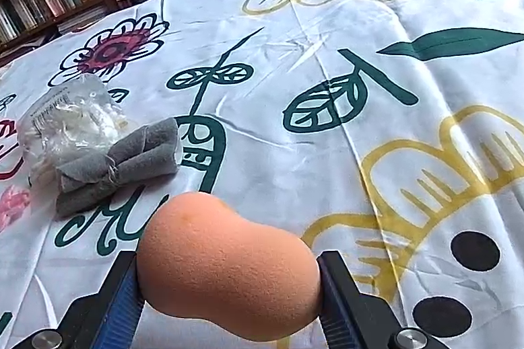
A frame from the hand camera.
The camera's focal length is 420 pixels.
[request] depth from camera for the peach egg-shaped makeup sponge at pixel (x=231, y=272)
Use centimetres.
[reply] 10.3 cm
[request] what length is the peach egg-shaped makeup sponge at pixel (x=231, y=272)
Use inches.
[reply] 2.1 in
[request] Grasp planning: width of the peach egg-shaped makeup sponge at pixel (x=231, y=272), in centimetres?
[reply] 3.0 cm
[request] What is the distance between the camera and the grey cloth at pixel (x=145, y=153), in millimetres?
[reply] 224 mm
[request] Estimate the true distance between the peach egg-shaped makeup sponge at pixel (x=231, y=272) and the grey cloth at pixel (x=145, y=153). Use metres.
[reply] 0.133 m
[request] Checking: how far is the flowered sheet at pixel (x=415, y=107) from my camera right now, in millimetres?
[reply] 202 mm
